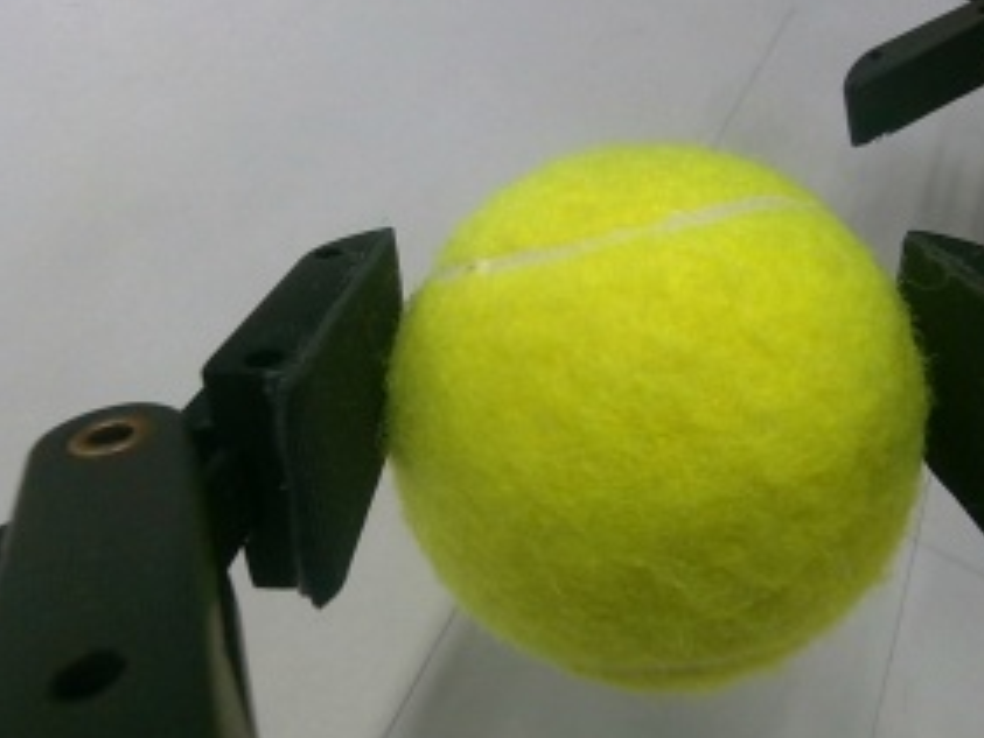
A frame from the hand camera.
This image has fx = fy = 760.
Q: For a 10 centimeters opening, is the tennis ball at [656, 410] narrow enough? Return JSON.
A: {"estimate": true}
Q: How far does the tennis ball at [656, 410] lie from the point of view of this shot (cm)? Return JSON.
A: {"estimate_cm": 7.7}
